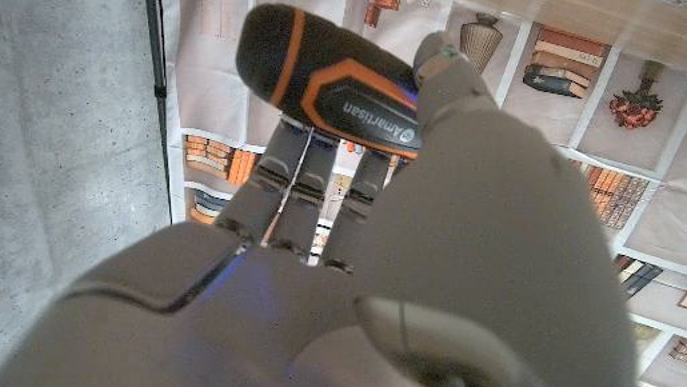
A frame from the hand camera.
Q1. Between the spot at pixel x=140, y=127 and the spot at pixel x=120, y=151, how far is it, in centimetres?
A1. They're about 8.6 cm apart.

Q2. What's the as-the-crow-flies distance from the spot at pixel x=66, y=274 to the spot at pixel x=143, y=154, in centimetres?
A2. Estimated: 33.1 cm.

Q3. If I drew a straight line from the spot at pixel x=26, y=234 to the spot at pixel x=656, y=184, how long would it be, in centimetres?
A3. About 129.3 cm apart.

Q4. depth of the spot at pixel x=120, y=151
Report lengths in centimetres.
A4. The spot at pixel x=120, y=151 sits about 79.5 cm away.

Q5. Who's farther from the camera here, the spot at pixel x=66, y=274 or the spot at pixel x=143, y=154?
A5. My answer is the spot at pixel x=143, y=154.

Q6. depth check: the spot at pixel x=26, y=234 beyond the spot at pixel x=140, y=127? Answer yes or no.
A6. no

Q7. Depth estimate for the spot at pixel x=662, y=336, please. Report lengths in centimetres.
A7. I'd say 70.2 cm.

Q8. Please report the distance between the lens and the spot at pixel x=656, y=184. Report lengths in centimetres.
A8. Depth: 60.0 cm.

